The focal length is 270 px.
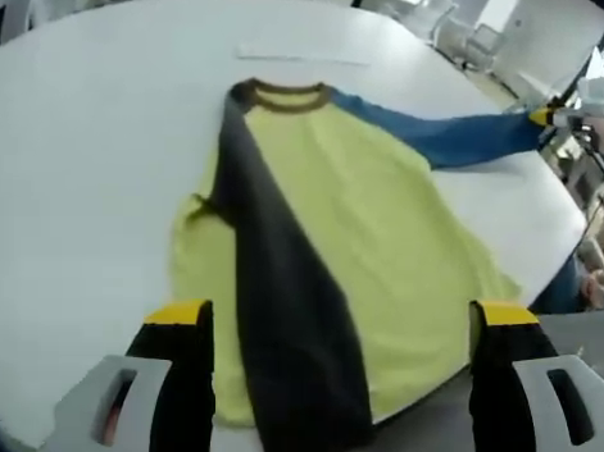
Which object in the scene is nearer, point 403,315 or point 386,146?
point 403,315

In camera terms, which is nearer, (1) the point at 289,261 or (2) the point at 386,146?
(1) the point at 289,261

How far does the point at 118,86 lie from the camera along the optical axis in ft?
1.087

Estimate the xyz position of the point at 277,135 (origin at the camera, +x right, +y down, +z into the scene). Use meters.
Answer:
(-0.033, -0.115, 0.332)

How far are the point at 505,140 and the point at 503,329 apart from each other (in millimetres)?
494

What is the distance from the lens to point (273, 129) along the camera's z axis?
33.6 centimetres

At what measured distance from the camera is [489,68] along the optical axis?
2.364 meters

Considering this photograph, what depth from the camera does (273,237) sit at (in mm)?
237

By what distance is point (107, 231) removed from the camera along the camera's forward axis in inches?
8.70

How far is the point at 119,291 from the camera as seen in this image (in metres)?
0.197

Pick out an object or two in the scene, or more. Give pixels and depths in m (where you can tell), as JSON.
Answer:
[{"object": "thin pale strip", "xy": [303, 55], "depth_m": 0.482}, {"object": "white table", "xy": [59, 145]}, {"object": "dark sleeve", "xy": [284, 297], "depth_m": 0.216}, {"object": "yellow shirt", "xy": [353, 233], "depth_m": 0.277}]

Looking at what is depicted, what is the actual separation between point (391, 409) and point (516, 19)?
5539 mm

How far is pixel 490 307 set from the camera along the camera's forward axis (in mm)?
78

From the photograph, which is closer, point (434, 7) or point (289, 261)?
point (289, 261)

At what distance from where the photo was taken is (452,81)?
0.621 meters

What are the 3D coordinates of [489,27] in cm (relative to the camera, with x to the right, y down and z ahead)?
(237.8, -253.3, 217.6)

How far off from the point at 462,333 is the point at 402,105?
40.8cm

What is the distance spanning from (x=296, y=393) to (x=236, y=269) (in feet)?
0.380
